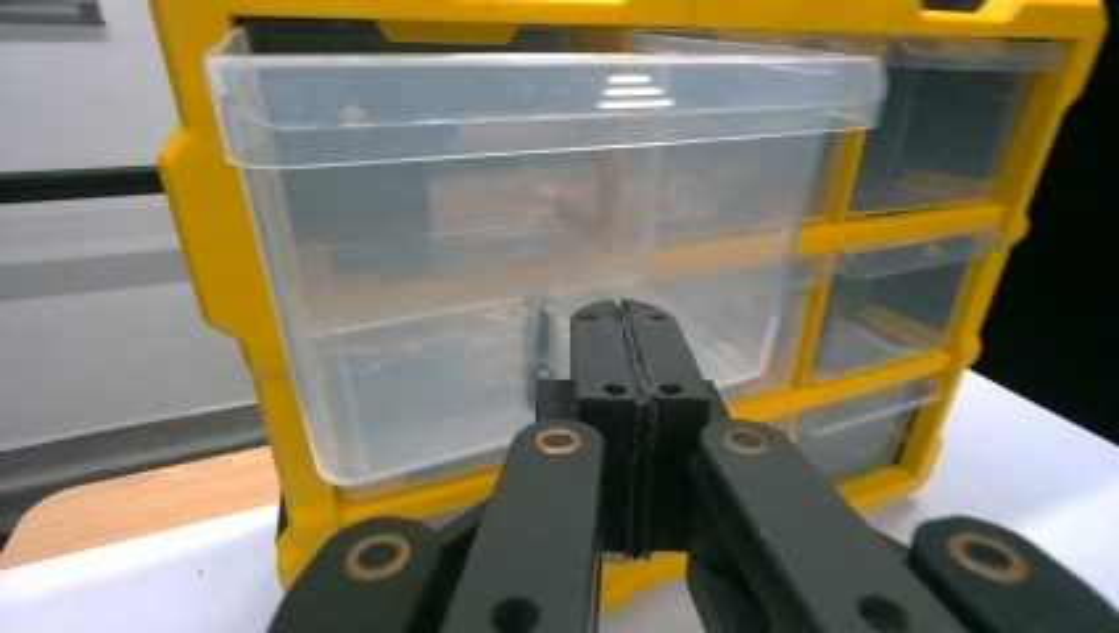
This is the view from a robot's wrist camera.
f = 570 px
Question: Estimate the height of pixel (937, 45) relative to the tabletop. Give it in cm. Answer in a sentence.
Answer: It's 29.1 cm up.

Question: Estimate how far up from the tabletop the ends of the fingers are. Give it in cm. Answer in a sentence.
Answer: The tips are 22.9 cm up.

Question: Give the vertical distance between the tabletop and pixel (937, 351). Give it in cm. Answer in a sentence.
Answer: Its height is 12.0 cm.

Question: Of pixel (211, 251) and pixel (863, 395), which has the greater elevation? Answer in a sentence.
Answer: Pixel (211, 251) is higher.

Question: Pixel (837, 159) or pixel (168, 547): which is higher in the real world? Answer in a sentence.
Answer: It's pixel (837, 159).

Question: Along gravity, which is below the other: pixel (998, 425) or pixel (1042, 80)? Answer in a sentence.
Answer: Pixel (998, 425) is lower.

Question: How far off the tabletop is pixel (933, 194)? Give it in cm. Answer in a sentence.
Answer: Its height is 22.1 cm.

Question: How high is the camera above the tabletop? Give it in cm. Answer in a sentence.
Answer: The camera is at 28.0 cm.

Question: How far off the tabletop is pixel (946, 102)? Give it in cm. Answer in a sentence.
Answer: It's 26.7 cm up.

